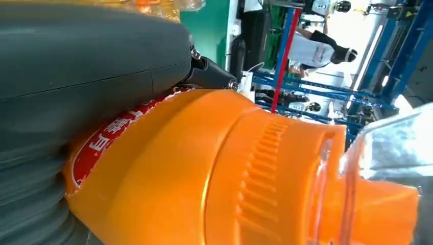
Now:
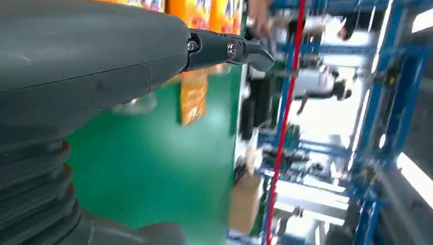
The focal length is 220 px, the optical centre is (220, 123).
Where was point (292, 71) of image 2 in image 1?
[297, 1]
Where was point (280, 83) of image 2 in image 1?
[282, 16]
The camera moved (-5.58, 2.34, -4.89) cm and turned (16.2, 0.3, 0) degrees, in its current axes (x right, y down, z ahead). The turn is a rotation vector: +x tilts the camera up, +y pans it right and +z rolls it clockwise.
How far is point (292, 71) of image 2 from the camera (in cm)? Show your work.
In image 1: (297, 1)
Lens distortion: small
Corrected for the turn = (297, 1) rotated by (-16.2, -0.3, 0) degrees = (288, 73)
Shift in x = 288 - 292 = -4 px, too small to triangulate
Estimated depth ≈ 213.8 cm
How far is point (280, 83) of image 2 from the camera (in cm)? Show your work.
In image 1: (282, 16)
Lens distortion: small
Corrected for the turn = (282, 16) rotated by (-16.2, -0.3, 0) degrees = (275, 85)
Shift in x = 275 - 280 = -5 px, too small to triangulate
Estimated depth ≈ 233.0 cm
